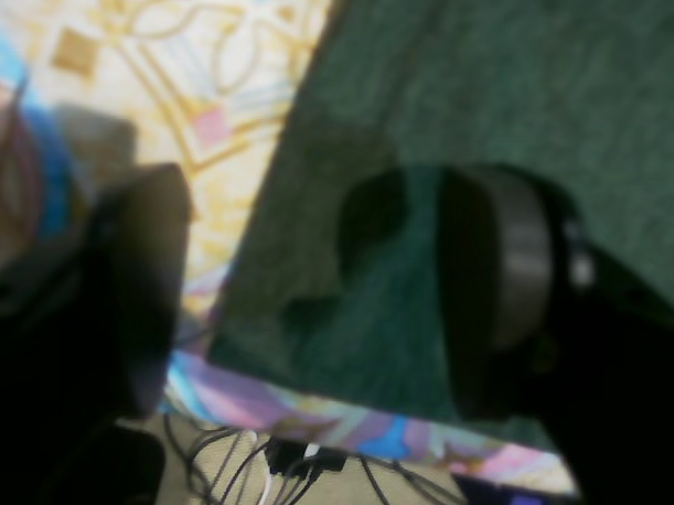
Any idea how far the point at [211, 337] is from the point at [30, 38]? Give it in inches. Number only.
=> 2.6
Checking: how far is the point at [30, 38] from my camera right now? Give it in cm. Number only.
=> 10.4
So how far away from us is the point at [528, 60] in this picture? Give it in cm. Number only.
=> 12.3
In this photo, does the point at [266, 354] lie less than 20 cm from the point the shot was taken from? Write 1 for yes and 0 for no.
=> 1
